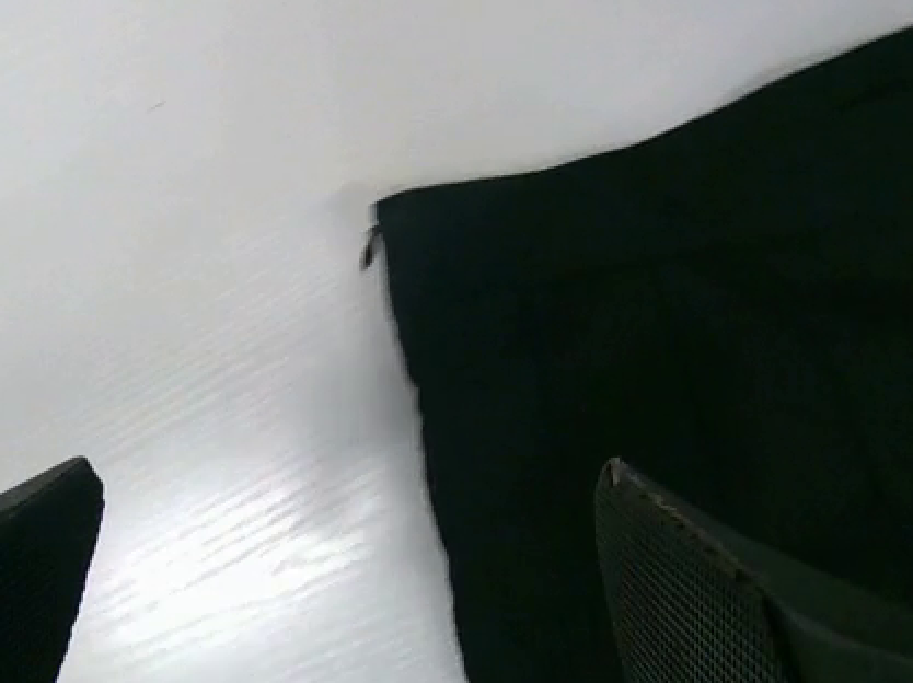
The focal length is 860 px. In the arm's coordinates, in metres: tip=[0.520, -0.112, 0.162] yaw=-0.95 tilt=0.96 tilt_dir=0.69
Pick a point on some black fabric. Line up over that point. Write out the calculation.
Black fabric: at (798, 303)
Spot straight below the gripper: (398, 455)
Error right in the image ≈ 0.130 m
Error up in the image ≈ 0.051 m
Image right, in the arm's axes = (cos(yaw), sin(yaw)) = (cos(-0.95), sin(-0.95)) = (0.582, -0.813)
Image up, in the arm's axes = (-sin(yaw), cos(yaw)) = (0.813, 0.582)
Move = error right * image right + error up * image up = 0.130 * (0.582, -0.813) + 0.051 * (0.813, 0.582) = (0.117, -0.076) m
New position = tip + move = (0.520, -0.112) + (0.117, -0.076) = (0.637, -0.188) m
Distance to move = sqrt(0.117^2 + (-0.076)^2) = 0.140 m
Lined up before moving (within 0.02 m)? 0.140 >= 0.02, so no
